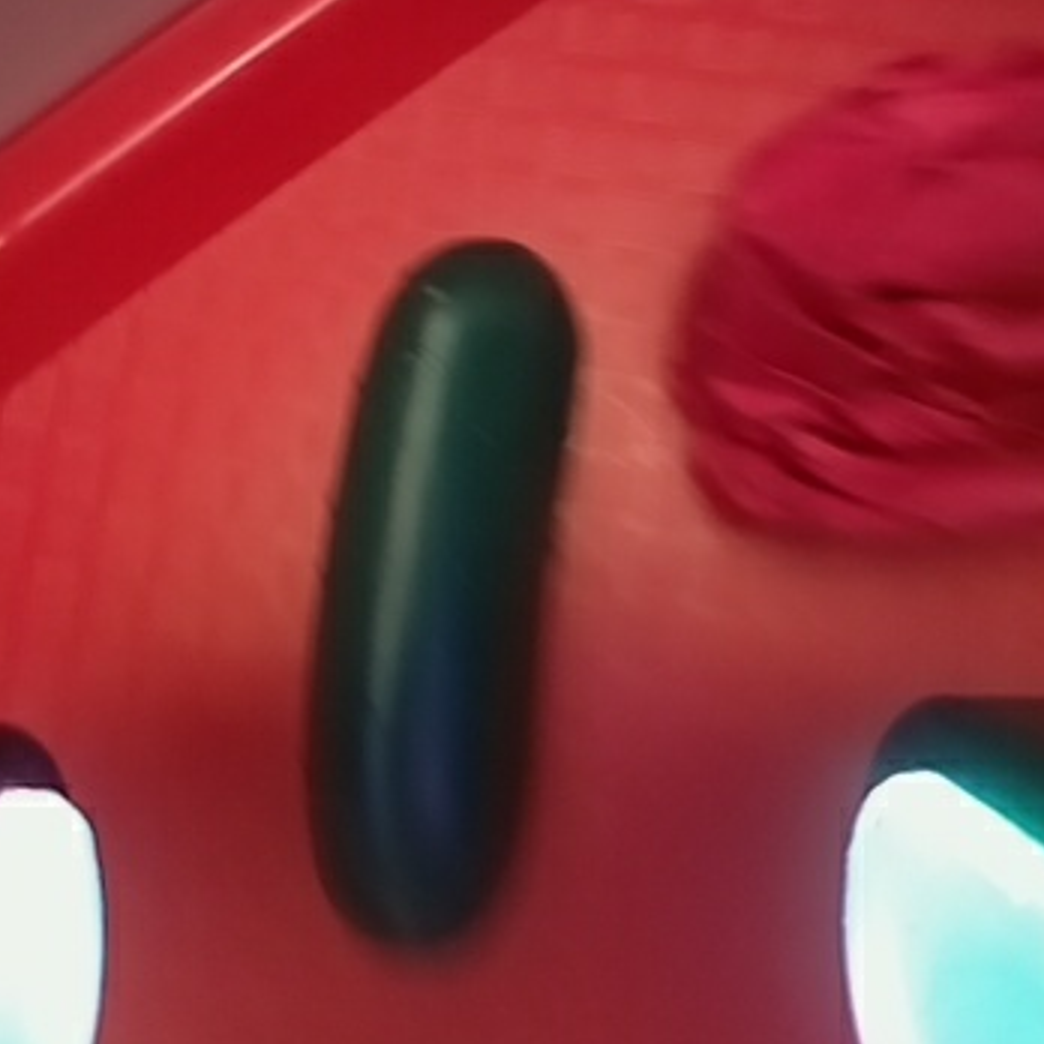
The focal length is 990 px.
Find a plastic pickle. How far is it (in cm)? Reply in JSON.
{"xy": [439, 601], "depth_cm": 11.0}
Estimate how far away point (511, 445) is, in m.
0.11
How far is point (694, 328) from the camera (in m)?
0.12
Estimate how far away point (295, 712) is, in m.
0.12
